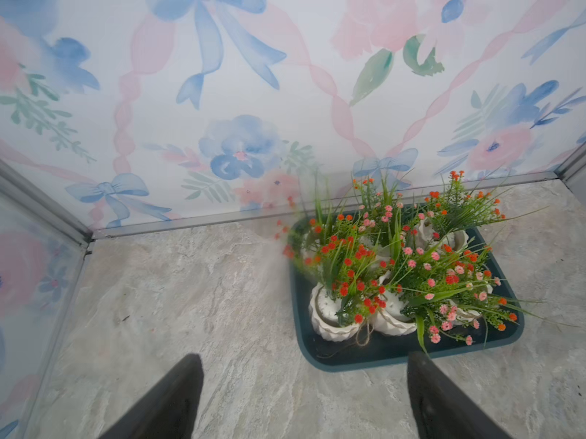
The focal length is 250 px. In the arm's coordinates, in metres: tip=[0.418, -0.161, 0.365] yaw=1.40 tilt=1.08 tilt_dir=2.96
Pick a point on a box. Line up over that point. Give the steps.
Box: pixel (376, 363)
Spot straight below the gripper: (304, 396)
Error right in the image ~ 0.101 m
Error up in the image ~ 0.033 m
Image right, in the arm's axes = (cos(yaw), sin(yaw)) = (cos(1.40), sin(1.40)) = (0.170, 0.985)
Image up, in the arm's axes = (-sin(yaw), cos(yaw)) = (-0.985, 0.170)
Move = error right * image right + error up * image up = 0.101 * (0.170, 0.985) + 0.033 * (-0.985, 0.170) = (-0.015, 0.105) m
Target = tip + move = (0.418, -0.161) + (-0.015, 0.105) = (0.403, -0.056) m
Length of the move = sqrt((-0.015)**2 + 0.105**2) = 0.106 m
Lined up to begin with (within 0.02 m)? 0.106 >= 0.02, so no
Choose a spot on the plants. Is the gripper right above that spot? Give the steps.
Plants: pixel (396, 266)
Spot straight below the gripper: (304, 396)
Error right in the image ~ 0.130 m
Error up in the image ~ 0.137 m
Image right, in the arm's axes = (cos(yaw), sin(yaw)) = (cos(1.40), sin(1.40)) = (0.170, 0.985)
Image up, in the arm's axes = (-sin(yaw), cos(yaw)) = (-0.985, 0.170)
Move = error right * image right + error up * image up = 0.130 * (0.170, 0.985) + 0.137 * (-0.985, 0.170) = (-0.113, 0.151) m
Target = tip + move = (0.418, -0.161) + (-0.113, 0.151) = (0.305, -0.010) m
Length of the move = sqrt((-0.113)**2 + 0.151**2) = 0.189 m
Lined up (within 0.02 m)? 0.189 >= 0.02, so no
